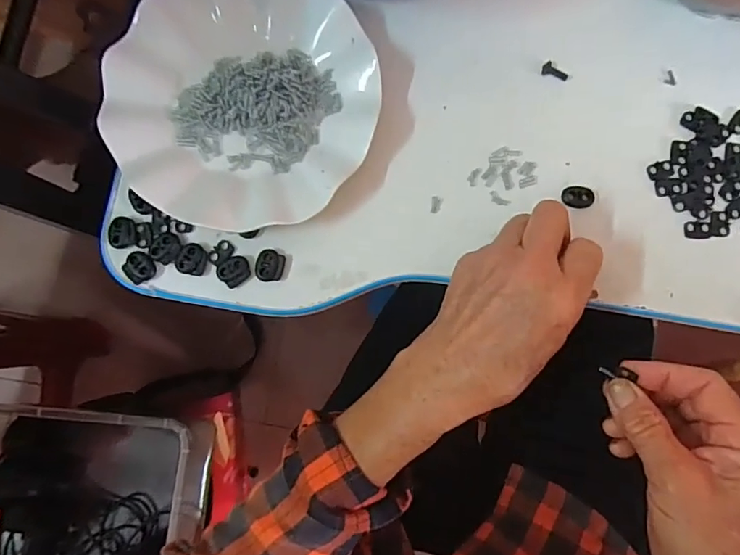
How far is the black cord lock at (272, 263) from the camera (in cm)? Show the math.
Opposite edges: (269, 248), (269, 282)
Actual size ≈ 2.2 cm
Apparent size = 282 - 248 = 34 px
Focal length ≈ 510 px
Depth = focal length * actual size / apparent size = 510 * 2.2 / 34 = 33.0 cm
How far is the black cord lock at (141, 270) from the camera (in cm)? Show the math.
Opposite edges: (128, 254), (152, 278)
Actual size ≈ 2.3 cm
Apparent size = sqrt((152 - 128)^2 + (278 - 254)^2) = 34 px
Depth = focal length * actual size / apparent size = 510 * 2.3 / 34 = 34.5 cm
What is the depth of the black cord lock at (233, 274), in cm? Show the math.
Opposite edges: (220, 280), (248, 261)
Actual size ≈ 2.3 cm
Apparent size = sqrt((248 - 220)^2 + (280 - 261)^2) = 34 px
Depth = focal length * actual size / apparent size = 510 * 2.3 / 34 = 34.5 cm
